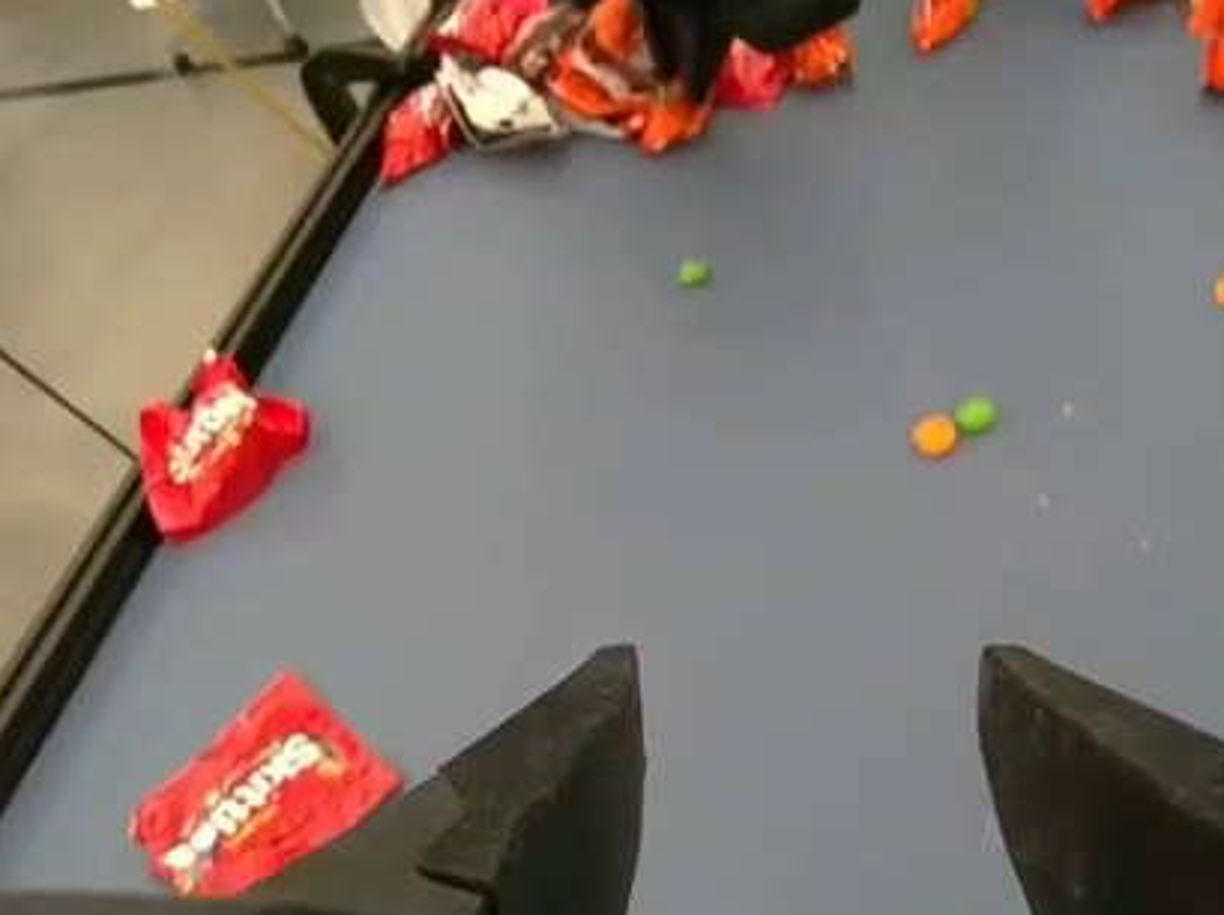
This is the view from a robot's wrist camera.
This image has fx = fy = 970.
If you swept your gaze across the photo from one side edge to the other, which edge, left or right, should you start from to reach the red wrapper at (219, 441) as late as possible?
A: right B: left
A
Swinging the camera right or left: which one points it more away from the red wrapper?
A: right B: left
A
